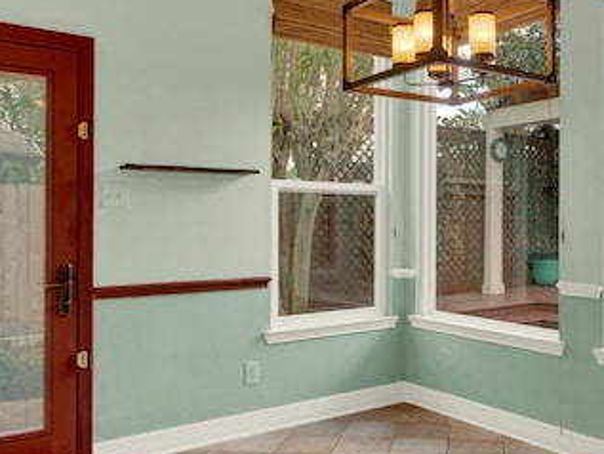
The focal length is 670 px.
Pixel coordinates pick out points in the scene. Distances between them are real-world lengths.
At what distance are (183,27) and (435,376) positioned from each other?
2.54 metres

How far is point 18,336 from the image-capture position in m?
3.40

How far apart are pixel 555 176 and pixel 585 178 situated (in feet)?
0.83

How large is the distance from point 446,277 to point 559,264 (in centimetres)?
102

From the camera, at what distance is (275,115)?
4095 millimetres

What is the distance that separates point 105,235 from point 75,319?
426mm

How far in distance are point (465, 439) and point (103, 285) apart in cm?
207

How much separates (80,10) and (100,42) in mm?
165

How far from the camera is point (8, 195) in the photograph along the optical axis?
3.36m

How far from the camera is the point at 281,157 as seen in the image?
4123 mm

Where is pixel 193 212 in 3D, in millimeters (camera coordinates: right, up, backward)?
(-564, 76, -3778)

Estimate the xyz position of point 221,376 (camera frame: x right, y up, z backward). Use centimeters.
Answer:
(-43, -83, -387)

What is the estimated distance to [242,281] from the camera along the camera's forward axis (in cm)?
391

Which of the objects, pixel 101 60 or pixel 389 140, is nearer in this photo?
pixel 101 60

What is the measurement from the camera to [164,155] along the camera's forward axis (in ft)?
12.1

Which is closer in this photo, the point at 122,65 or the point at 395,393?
the point at 122,65

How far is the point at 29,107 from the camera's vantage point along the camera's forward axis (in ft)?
11.2

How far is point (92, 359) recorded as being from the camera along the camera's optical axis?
139 inches

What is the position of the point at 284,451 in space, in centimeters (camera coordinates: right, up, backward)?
(-8, -119, -364)

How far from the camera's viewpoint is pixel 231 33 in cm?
387

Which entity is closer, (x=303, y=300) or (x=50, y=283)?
(x=50, y=283)
